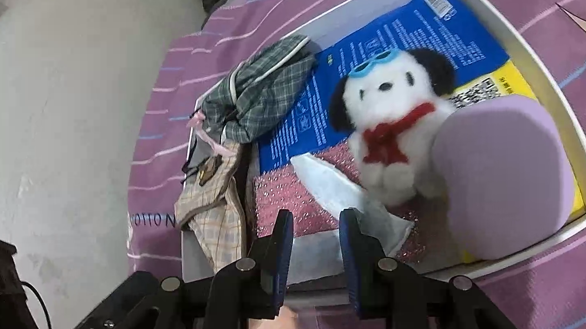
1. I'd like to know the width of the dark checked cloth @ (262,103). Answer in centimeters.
approximately 5 centimeters
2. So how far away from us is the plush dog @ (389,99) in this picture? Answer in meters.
approximately 0.10 meters
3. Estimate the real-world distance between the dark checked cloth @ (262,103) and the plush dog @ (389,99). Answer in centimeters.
approximately 10 centimeters
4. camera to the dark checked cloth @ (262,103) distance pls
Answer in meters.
approximately 0.18 meters
